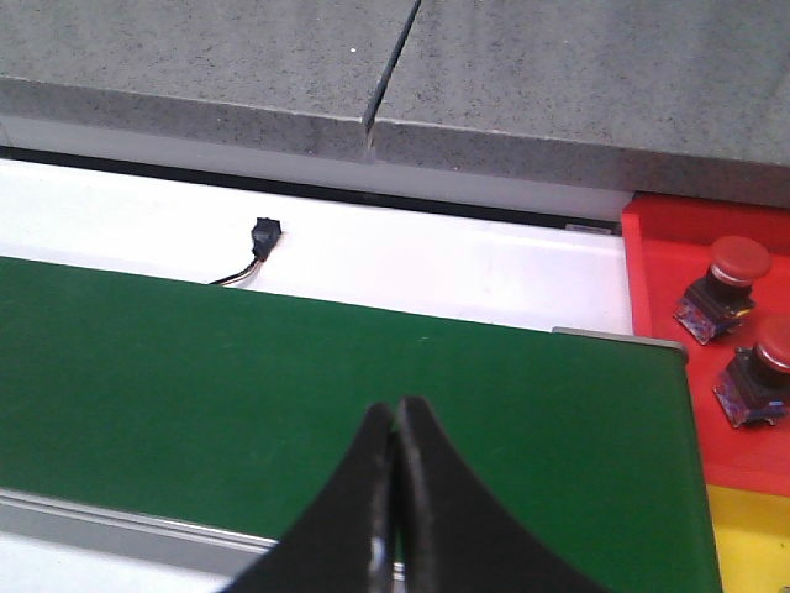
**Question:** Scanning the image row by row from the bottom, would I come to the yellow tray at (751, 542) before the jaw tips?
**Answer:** Yes.

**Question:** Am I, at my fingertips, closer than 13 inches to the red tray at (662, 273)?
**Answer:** No

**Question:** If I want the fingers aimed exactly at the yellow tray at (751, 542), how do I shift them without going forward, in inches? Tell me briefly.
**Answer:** About 8.0 inches to the right and 7.6 inches down.

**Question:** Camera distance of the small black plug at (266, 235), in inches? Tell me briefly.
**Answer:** 20.4 inches from the camera.

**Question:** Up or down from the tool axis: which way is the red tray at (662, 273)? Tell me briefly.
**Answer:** Move the gripper down.

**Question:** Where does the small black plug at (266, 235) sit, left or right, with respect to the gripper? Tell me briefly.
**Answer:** Going by the photo, left.

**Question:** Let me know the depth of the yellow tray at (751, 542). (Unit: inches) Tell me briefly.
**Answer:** Approximately 13.9 inches.

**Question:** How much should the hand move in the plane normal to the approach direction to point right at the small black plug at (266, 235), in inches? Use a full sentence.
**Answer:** Move the gripper 4.4 inches to the left and 2.9 inches down.

